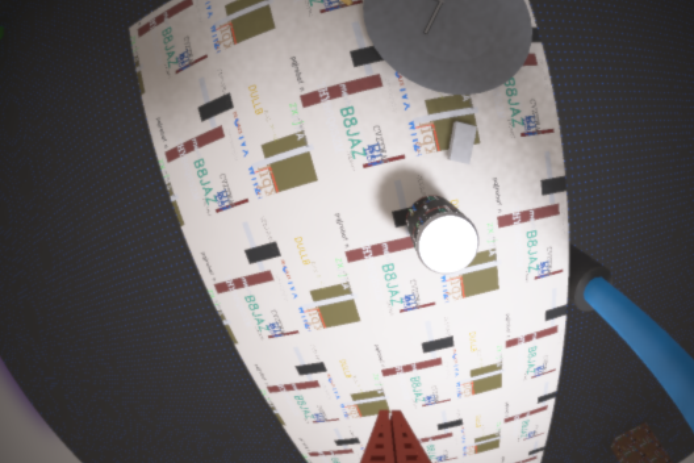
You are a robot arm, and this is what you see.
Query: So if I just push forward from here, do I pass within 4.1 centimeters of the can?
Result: No
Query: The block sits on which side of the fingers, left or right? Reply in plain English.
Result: Right, no doubt.
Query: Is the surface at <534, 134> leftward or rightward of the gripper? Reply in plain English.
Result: Right for the surface at <534, 134>.
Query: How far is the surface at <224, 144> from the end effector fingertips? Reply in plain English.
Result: Around 42.6 centimeters to the surface at <224, 144>.
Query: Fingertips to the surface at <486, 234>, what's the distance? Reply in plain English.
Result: 38.2 centimeters.
